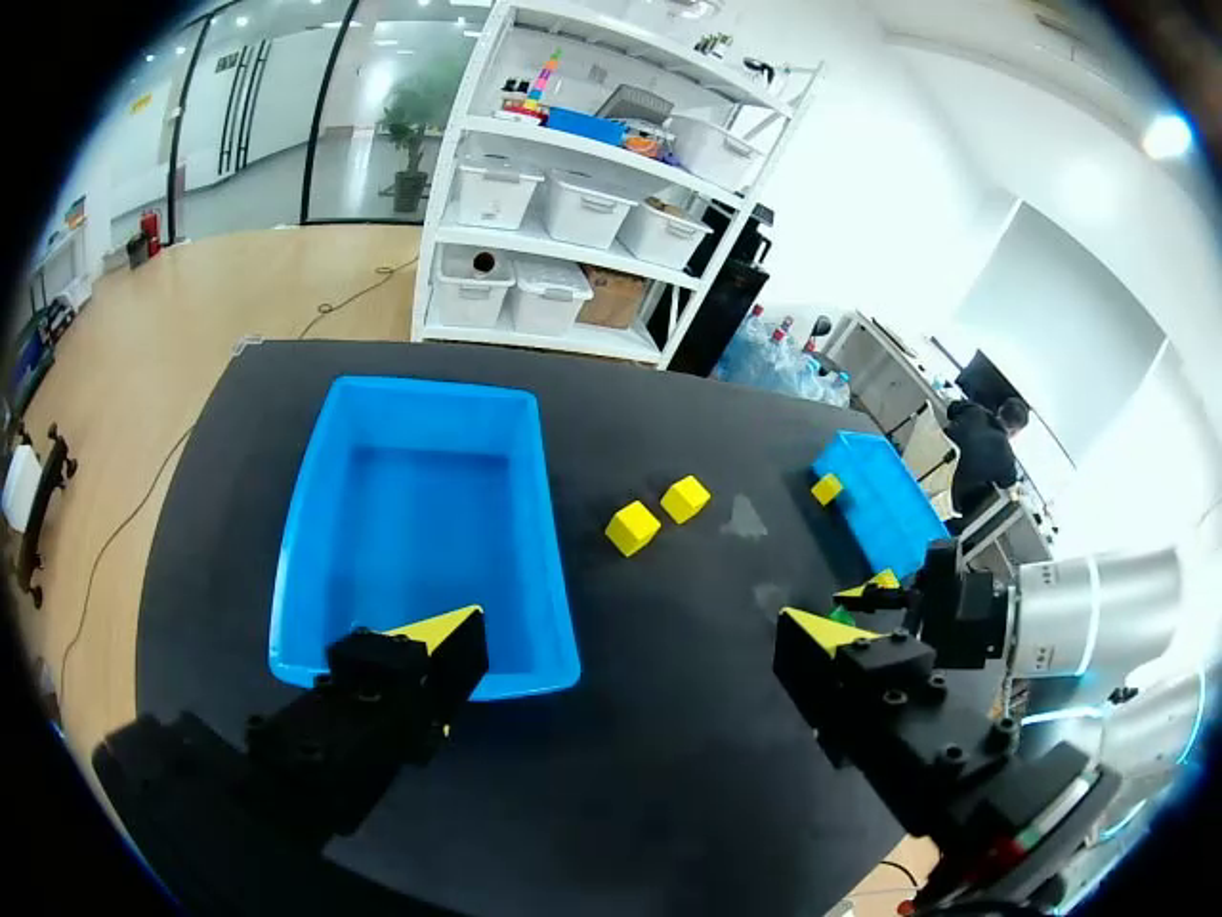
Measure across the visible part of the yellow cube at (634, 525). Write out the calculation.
Real span ≈ 4.0 cm
Opposite edges: (615, 544), (649, 511)
Span in pixels = sqrt((649 - 615)^2 + (544 - 511)^2) = 47 px
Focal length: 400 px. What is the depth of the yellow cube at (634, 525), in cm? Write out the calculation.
Depth = focal length * real span / span in pixels = 400 * 4.0 / 47 = 34.0 cm
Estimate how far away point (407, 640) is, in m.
0.07
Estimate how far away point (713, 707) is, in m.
0.27
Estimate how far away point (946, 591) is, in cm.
23.7
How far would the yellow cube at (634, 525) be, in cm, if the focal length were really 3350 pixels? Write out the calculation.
Depth = focal length * real span / span in pixels = 3350 * 4.0 / 47 = 285.1 cm
